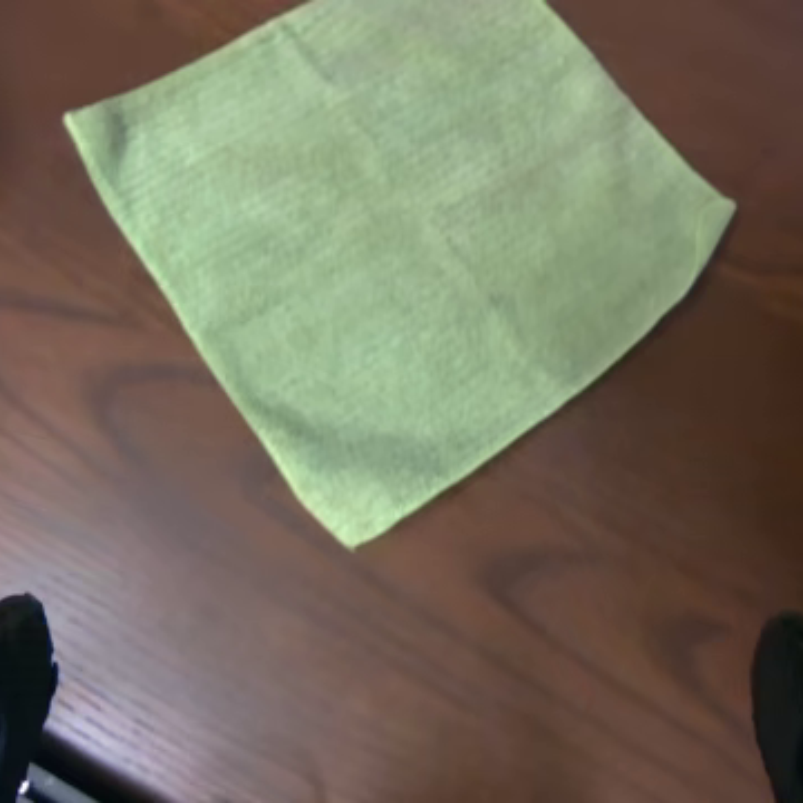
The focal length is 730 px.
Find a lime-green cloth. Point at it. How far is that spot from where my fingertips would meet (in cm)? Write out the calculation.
Where the fingertips would meet: at (395, 663), depth ≈ 9.5 cm
Lime-green cloth: at (415, 215), depth ≈ 42.2 cm
Forward = object depth - fingertip depth = 42.2 - 9.5 = 32.7 cm
Right of the fingertips ≈ 1.1 cm
Down from the fingertips ≈ -14.1 cm
Straight-line distance = √(forward² + right² + down²) = √(32.7² + 1.1² + (-14.1)²) = 35.6 cm
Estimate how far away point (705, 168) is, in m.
0.440
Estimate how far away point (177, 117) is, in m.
0.433
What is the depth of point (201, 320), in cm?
40.3
